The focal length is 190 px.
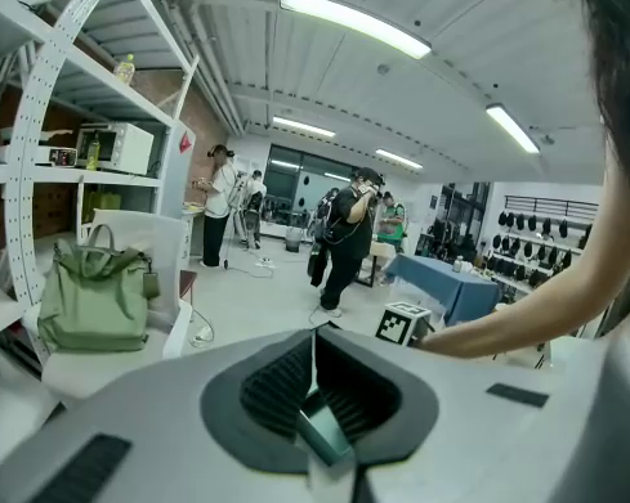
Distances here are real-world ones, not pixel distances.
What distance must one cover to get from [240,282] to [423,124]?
12.100 feet

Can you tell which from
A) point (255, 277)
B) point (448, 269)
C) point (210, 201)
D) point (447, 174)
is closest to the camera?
point (448, 269)

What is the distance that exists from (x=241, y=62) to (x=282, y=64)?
605 millimetres

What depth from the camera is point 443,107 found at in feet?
6.537

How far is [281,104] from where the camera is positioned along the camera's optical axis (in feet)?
8.862

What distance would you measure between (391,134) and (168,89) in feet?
11.853

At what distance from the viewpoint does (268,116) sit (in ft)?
11.393

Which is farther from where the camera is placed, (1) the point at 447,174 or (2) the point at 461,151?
(1) the point at 447,174

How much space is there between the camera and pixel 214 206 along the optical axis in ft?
6.994

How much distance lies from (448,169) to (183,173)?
4.961 meters

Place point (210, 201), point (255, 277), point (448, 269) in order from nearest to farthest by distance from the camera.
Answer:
point (448, 269), point (210, 201), point (255, 277)

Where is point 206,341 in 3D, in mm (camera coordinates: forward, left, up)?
(1171, 731, -627)

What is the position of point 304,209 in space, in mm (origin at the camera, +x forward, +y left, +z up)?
(4381, 237, 979)

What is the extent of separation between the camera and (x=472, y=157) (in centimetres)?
308.7

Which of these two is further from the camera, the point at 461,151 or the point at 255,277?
the point at 461,151

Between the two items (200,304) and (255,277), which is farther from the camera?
(255,277)

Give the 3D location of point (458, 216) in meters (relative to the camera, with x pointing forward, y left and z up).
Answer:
(4.121, -3.526, 0.805)

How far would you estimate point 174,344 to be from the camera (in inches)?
18.30

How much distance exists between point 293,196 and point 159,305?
3956 mm

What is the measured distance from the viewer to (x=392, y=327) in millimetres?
299

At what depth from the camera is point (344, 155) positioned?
13.848 ft

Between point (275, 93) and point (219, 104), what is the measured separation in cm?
97.8

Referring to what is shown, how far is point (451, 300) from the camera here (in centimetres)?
120.8
